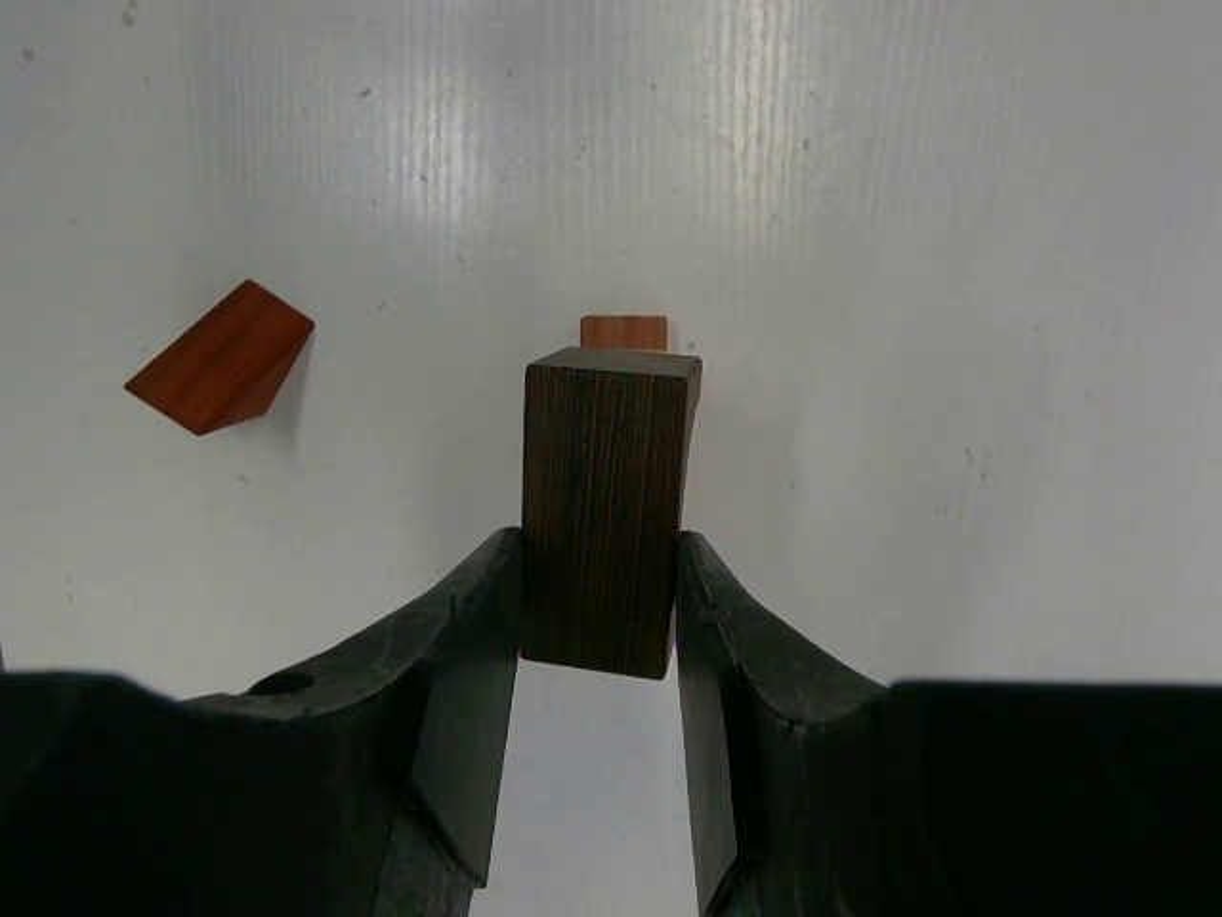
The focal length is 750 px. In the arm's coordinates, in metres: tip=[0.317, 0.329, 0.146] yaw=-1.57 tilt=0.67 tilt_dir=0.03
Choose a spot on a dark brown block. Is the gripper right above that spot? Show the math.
Dark brown block: pixel (608, 411)
Where the gripper would land: (599, 547)
Offset right in the picture ≈ 0.002 m
Offset up in the picture ≈ 0.029 m
Picture right, in the arm's axes = (cos(yaw), sin(yaw)) = (cos(-1.57), sin(-1.57)) = (0.001, -1.000)
Picture up, in the arm's axes = (-sin(yaw), cos(yaw)) = (1.000, 0.001)
Move = offset right · picture right + offset up · picture up = 0.002 · (0.001, -1.000) + 0.029 · (1.000, 0.001) = (0.029, -0.002) m
Target = tip + move = (0.317, 0.329) + (0.029, -0.002) = (0.346, 0.327) m
Distance to move = √(0.029² + (-0.002)²) = 0.029 m
Lined up (within 0.02 m)? 0.029 ≥ 0.02, so no
